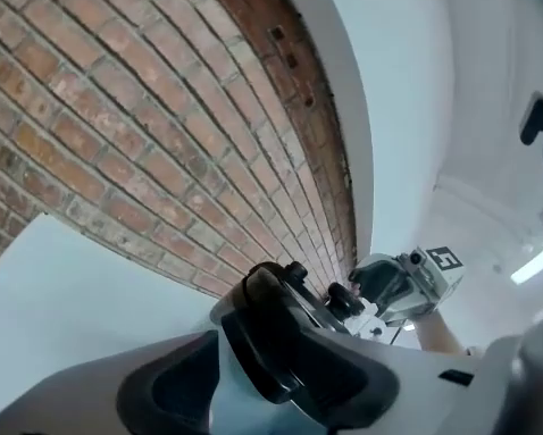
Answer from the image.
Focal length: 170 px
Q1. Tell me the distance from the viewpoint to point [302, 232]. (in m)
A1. 0.651 meters

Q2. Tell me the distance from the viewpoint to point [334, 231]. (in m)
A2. 0.795 meters

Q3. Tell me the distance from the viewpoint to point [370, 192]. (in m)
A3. 0.584 meters

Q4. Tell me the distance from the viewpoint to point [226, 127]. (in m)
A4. 0.348 meters

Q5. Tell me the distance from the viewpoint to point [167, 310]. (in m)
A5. 0.288 meters

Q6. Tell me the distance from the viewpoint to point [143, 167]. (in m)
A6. 0.279 meters

